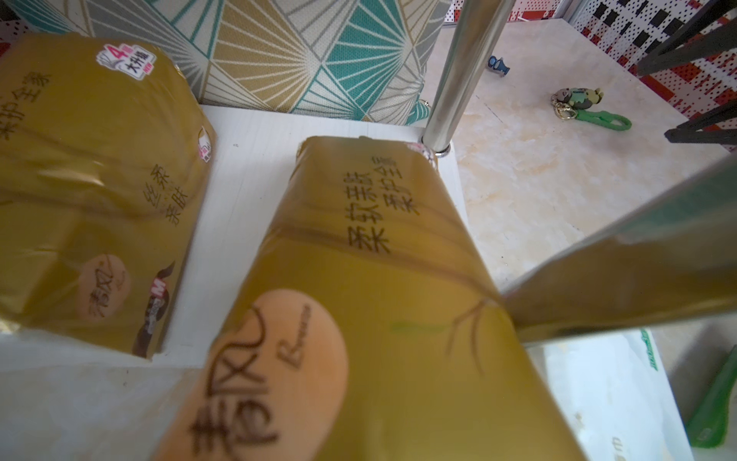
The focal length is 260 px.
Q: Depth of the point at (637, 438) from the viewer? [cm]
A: Around 15.4 cm.
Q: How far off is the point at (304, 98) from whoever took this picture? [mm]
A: Roughly 230 mm.
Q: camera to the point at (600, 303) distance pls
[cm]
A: About 7.1 cm.
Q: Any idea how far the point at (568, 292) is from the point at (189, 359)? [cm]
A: Somewhere around 18.0 cm.
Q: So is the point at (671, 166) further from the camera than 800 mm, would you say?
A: no
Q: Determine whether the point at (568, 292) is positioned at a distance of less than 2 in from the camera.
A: no
